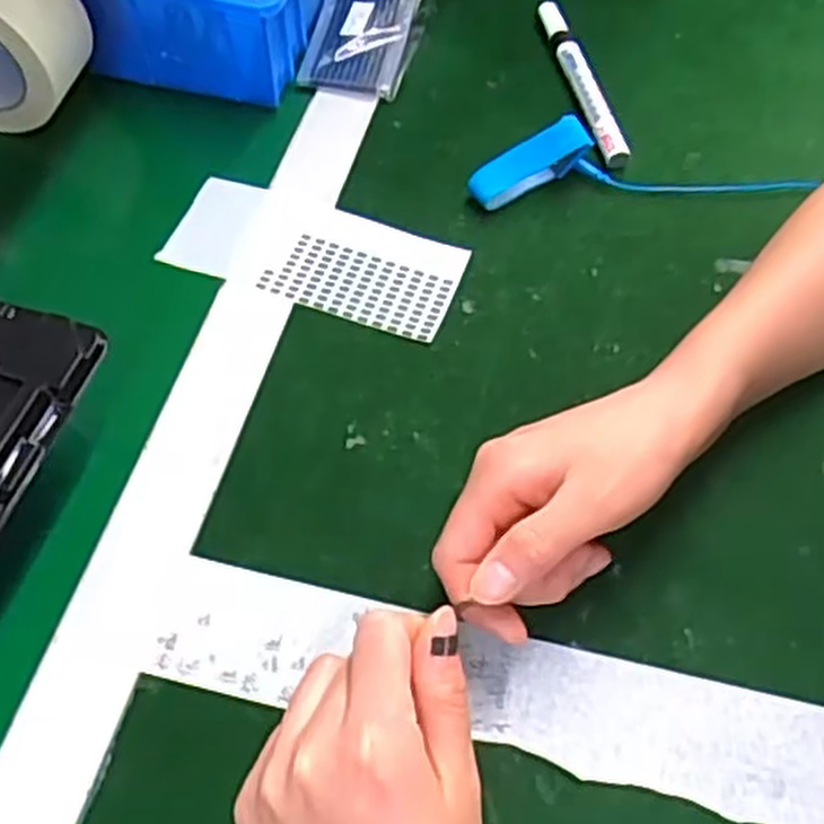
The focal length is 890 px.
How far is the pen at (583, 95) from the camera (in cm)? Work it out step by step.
Edges: (544, 0), (622, 167)
Real size across the line of sight: about 11.9 cm
Size in pixels = sqrt((622 - 544)^2 + (167 - 0)^2) = 184 px
Distance from the camera = focal length * real size / size in pixels = 890 * 11.9 / 184 = 57.6 cm
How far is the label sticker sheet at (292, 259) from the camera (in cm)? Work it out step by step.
Edges: (182, 217), (452, 301)
Real size across the line of sight: about 15.8 cm
Size in pixels = sqrt((452 - 182)^2 + (301 - 217)^2) = 283 px
Distance from the camera = focal length * real size / size in pixels = 890 * 15.8 / 283 = 49.7 cm
